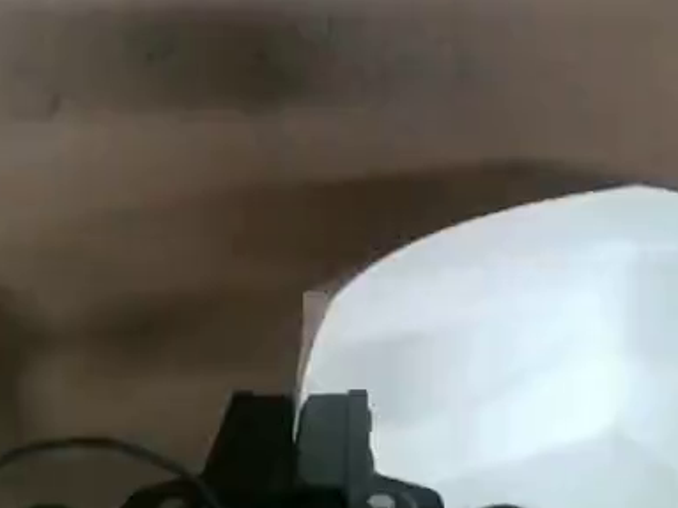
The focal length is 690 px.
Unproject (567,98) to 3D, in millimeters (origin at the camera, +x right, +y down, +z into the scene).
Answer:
(75, -52, 223)

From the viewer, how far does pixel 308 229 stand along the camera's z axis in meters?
0.223

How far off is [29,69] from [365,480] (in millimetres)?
147

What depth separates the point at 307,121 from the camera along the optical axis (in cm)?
20.9

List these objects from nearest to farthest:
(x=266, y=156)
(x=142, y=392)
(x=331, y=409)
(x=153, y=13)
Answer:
(x=331, y=409) < (x=153, y=13) < (x=266, y=156) < (x=142, y=392)

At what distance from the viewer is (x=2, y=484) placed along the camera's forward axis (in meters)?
0.236

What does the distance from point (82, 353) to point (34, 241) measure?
0.132 ft

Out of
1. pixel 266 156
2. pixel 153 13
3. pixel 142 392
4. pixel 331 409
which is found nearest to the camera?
pixel 331 409

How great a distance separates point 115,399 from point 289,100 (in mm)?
115

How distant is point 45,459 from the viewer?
23.5 cm

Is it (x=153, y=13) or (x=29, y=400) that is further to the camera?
(x=29, y=400)

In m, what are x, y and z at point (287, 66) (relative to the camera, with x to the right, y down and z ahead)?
(-0.015, -0.056, 0.202)

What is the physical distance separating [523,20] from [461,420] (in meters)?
0.135

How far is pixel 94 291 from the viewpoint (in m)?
0.216

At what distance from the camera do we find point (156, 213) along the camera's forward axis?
0.211 m

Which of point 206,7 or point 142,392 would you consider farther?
point 142,392

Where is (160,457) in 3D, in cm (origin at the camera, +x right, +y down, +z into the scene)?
(-6.1, 6.9, 23.8)

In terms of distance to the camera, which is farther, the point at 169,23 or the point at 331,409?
the point at 169,23

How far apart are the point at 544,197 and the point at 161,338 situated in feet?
0.451

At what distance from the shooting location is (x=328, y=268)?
0.751 feet

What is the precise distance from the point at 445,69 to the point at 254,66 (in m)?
0.060

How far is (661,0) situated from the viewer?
216mm

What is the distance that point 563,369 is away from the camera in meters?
0.238
